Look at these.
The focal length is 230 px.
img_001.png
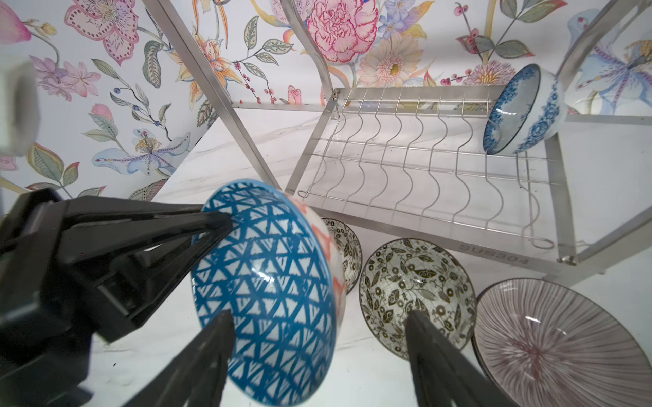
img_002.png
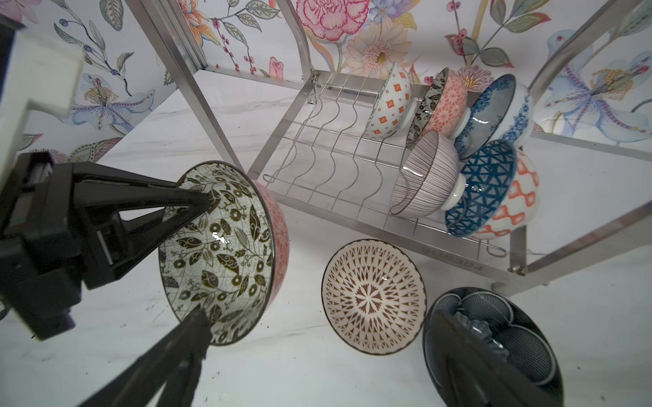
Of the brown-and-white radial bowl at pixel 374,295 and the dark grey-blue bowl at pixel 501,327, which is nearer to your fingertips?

brown-and-white radial bowl

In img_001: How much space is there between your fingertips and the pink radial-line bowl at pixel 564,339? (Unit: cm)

28.7

